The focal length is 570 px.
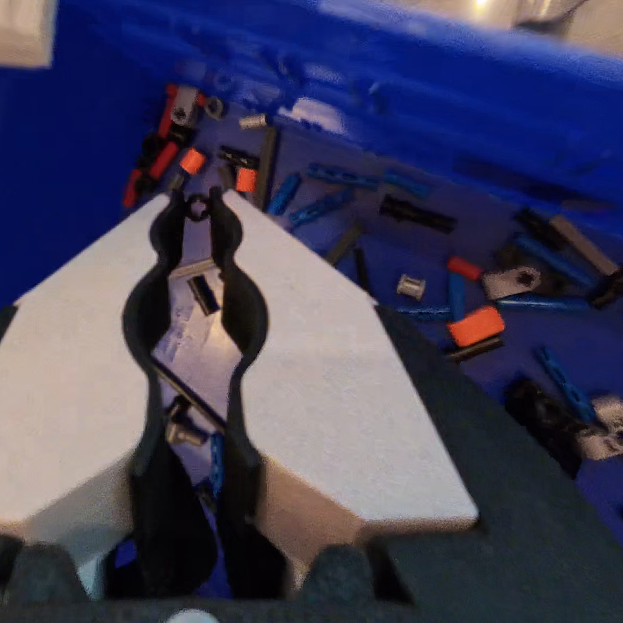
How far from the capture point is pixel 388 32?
0.100m

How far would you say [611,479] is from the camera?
206mm

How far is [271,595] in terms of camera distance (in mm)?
219

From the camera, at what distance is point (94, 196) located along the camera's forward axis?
195mm

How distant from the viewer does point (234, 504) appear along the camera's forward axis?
0.079m

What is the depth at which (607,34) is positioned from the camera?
18.7 cm
